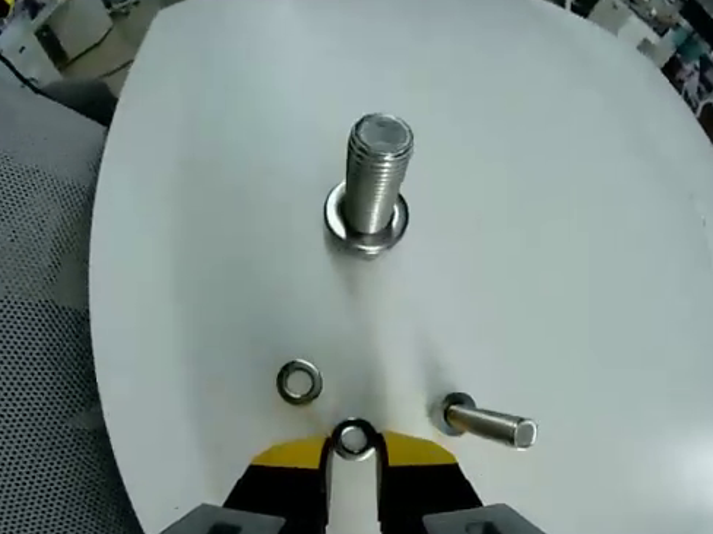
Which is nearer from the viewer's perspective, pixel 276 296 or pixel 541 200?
pixel 276 296

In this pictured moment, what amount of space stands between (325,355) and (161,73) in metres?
0.27

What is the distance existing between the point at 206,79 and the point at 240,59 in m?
0.03

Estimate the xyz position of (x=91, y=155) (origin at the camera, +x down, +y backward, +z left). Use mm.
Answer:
(-98, -167, 207)

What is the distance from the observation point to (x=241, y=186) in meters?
0.15

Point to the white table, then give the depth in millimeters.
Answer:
[582, 212], 165 millimeters

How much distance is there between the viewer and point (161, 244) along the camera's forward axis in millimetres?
141

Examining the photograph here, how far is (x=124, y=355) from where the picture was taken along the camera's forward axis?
0.12 meters

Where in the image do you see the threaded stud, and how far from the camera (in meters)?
(374, 183), 0.096 meters

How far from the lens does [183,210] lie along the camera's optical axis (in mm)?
147

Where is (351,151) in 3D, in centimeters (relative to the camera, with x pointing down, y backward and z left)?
(-3.5, -8.8, 0.1)

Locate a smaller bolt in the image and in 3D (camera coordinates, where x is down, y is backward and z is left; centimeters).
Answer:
(487, 423), at (4.9, -8.4, -4.3)

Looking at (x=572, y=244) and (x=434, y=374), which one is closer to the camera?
(x=434, y=374)

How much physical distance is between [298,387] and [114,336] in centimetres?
10.4

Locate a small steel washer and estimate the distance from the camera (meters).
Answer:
(354,438), 0.116 meters

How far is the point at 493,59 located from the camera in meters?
0.21

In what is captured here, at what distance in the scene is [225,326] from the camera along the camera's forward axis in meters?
0.13

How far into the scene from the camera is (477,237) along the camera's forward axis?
15.1 centimetres

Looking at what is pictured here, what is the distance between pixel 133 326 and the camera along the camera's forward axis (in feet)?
0.41

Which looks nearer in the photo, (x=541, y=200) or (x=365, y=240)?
(x=365, y=240)

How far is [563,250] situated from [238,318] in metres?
0.18
